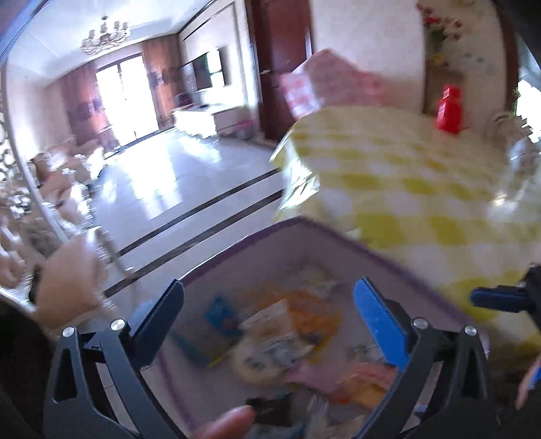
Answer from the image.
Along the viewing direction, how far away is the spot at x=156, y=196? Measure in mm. 1947 mm.
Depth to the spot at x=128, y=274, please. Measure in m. 1.101 m.
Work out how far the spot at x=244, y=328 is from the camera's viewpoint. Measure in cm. 22.6 cm.
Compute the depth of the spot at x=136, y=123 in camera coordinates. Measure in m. 3.692 m.
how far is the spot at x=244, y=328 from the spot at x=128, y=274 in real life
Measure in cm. 126.3 cm.
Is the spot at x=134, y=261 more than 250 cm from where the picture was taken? No.
